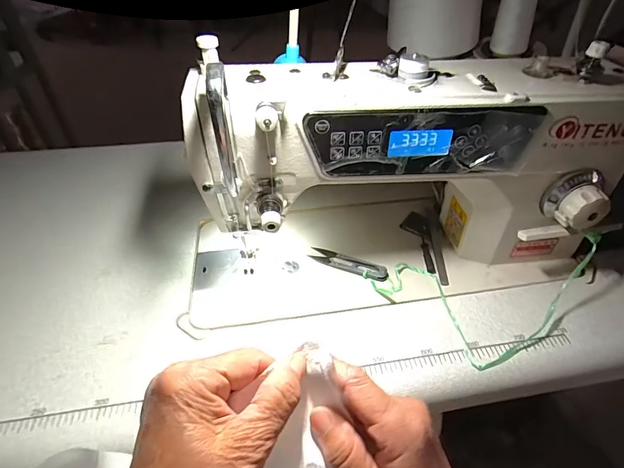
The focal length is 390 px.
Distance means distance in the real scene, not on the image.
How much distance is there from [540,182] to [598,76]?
0.111m

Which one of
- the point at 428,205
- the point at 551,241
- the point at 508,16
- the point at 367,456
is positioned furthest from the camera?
the point at 508,16

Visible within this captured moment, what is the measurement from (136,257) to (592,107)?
501 mm

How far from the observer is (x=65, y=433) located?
1.104ft

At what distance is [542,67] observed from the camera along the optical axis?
13.40 inches

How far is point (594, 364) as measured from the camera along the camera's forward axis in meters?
0.370

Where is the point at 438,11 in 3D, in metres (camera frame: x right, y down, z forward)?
(0.210, -0.368, 0.624)

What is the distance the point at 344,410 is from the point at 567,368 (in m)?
0.278

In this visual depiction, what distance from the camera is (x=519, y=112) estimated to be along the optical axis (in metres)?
0.320

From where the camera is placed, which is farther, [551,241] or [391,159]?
[551,241]

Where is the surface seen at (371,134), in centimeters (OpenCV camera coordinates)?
(5.1, -8.4, 32.4)

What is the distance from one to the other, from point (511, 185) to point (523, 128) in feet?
0.343

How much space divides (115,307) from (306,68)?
0.314m

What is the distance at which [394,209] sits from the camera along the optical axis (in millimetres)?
530

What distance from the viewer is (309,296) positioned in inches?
17.31

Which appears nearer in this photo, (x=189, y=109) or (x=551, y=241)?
(x=189, y=109)

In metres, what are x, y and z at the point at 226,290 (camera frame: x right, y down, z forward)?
(-0.095, 0.064, 0.443)

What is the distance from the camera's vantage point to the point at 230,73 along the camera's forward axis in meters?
0.329

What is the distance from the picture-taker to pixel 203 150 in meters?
0.328

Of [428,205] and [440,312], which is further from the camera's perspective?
[428,205]

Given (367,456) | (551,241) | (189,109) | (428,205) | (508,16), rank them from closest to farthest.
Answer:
(367,456) < (189,109) < (551,241) < (428,205) < (508,16)

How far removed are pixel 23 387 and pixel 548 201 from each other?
1.732 ft

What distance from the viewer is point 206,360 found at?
0.659ft
